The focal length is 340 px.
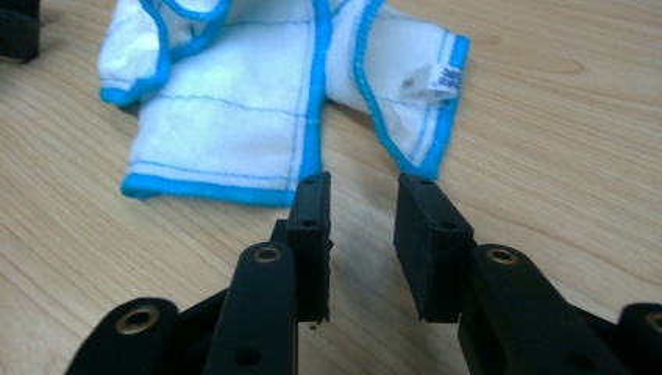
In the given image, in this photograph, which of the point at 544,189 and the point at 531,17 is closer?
the point at 544,189

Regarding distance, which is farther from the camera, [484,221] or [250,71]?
[250,71]

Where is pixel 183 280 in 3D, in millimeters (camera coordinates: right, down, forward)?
(-51, 32, 117)

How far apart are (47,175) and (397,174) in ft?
0.49

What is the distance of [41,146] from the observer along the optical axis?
15.5 centimetres

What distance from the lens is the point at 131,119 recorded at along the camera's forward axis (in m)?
0.16

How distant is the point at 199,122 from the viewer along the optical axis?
5.38 inches

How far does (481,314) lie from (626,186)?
10.5 centimetres

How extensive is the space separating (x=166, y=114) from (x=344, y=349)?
113mm

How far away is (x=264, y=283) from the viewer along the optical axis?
6.2 centimetres

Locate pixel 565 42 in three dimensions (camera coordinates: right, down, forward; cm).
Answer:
(12.1, -7.4, 17.4)

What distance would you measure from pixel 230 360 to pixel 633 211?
0.14m

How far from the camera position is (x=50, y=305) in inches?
4.53

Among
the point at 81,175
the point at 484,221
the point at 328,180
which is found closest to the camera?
the point at 328,180

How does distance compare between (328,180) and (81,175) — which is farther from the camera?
(81,175)

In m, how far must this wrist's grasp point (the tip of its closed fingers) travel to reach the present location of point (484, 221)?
0.05

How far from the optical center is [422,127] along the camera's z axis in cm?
14.2

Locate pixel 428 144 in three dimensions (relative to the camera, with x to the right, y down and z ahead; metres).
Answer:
(0.040, -0.017, 0.139)

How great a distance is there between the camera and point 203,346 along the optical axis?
6.3 centimetres

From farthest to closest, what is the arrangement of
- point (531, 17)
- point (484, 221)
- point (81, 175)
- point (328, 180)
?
point (531, 17) > point (81, 175) > point (484, 221) > point (328, 180)

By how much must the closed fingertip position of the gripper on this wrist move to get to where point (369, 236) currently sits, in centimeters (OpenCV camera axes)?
(0.5, 1.1, 0.9)

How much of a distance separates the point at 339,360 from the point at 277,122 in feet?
0.30

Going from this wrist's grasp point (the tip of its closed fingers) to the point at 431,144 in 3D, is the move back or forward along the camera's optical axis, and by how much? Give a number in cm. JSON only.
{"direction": "forward", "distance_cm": 2.6}

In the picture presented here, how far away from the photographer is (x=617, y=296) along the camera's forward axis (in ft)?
0.35

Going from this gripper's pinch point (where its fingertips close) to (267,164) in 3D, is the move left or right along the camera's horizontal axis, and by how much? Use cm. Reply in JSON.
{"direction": "left", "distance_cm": 3.3}

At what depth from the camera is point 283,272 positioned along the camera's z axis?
65 mm
